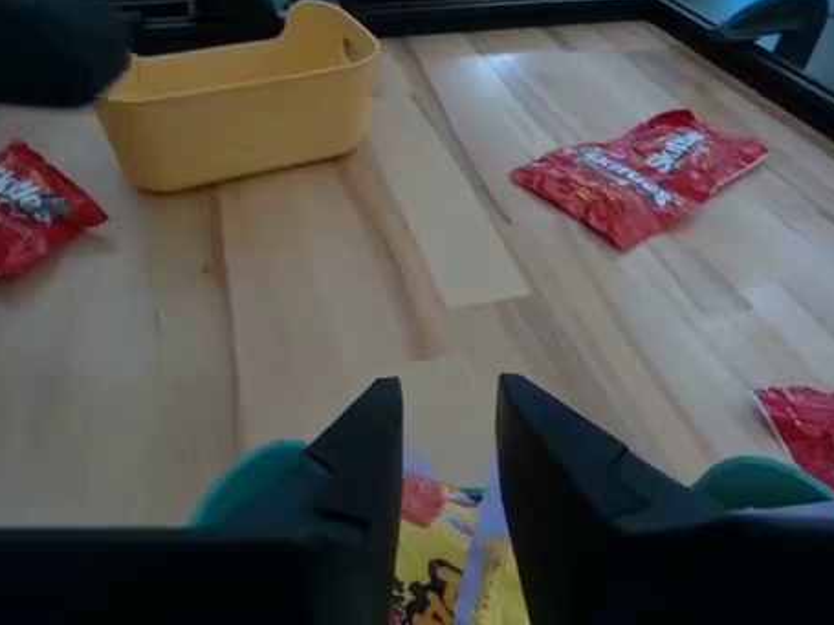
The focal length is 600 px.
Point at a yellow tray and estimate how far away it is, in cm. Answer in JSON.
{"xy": [222, 112], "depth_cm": 29.1}
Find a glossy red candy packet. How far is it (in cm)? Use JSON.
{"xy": [19, 209], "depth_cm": 27.9}
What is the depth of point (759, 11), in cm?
44.5
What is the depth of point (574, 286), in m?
0.276
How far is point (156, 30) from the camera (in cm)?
43.6
